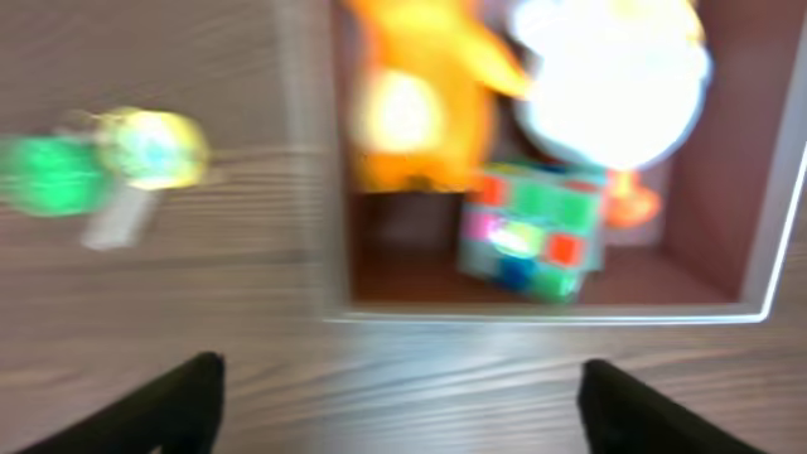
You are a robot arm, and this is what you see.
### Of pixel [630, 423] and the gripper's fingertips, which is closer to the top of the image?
The gripper's fingertips

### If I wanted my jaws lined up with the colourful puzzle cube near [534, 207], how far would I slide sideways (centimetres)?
Right 6.0 cm

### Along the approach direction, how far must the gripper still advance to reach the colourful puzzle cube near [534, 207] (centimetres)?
10.3 cm

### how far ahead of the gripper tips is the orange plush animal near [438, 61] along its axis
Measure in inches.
4.9 in

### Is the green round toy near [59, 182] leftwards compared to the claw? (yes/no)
Yes

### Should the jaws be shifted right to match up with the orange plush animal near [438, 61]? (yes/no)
Yes

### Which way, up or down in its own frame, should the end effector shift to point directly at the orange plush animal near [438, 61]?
Up

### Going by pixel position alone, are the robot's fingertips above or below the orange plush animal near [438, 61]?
Below

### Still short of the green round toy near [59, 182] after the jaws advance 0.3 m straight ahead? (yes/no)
No

